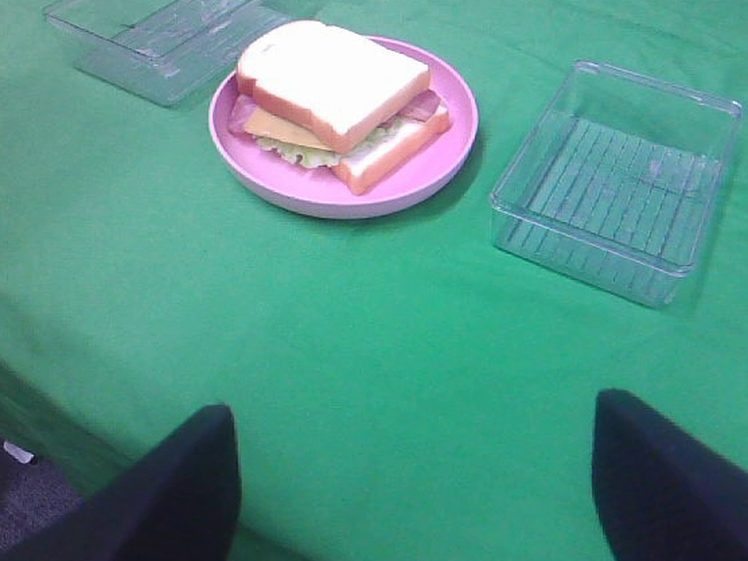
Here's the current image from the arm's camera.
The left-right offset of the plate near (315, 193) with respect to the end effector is fifty-eight millimetres to the left.
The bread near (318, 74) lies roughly four hundred thirty-six millimetres from the fingertips.
